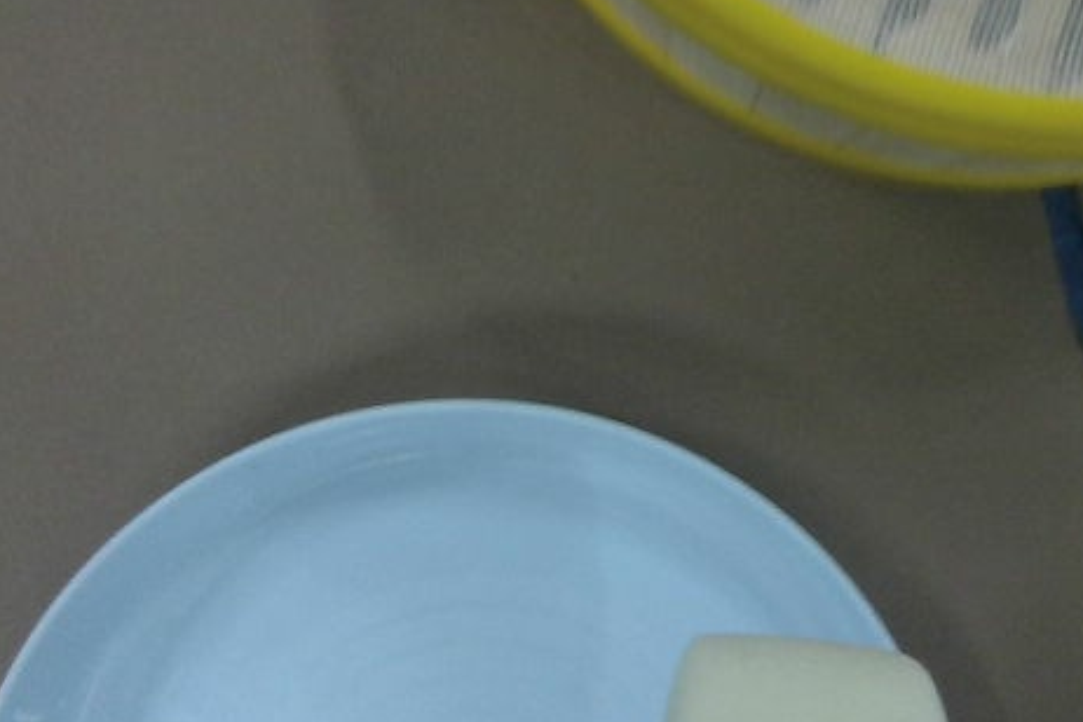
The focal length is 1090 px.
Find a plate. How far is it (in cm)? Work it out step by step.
Position in the image: (406, 622)
Opposite edges: (41, 622), (880, 622)
Apparent span = 880 - 41 = 839 px
True span ≈ 15.2 cm
Depth = focal length * true span / apparent span = 1090 * 15.2 / 839 = 19.7 cm
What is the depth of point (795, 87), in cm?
16.2
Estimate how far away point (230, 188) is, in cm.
21.7
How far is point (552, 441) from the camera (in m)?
0.206
